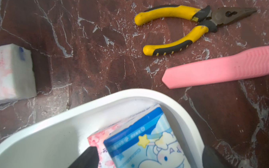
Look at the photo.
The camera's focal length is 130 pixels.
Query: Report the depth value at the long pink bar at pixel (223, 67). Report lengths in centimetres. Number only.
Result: 15.0
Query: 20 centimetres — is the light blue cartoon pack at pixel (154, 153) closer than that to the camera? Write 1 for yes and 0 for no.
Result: 1
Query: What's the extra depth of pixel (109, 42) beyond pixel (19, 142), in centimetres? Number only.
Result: 6.2
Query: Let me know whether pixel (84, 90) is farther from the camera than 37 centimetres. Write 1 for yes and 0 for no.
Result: 0
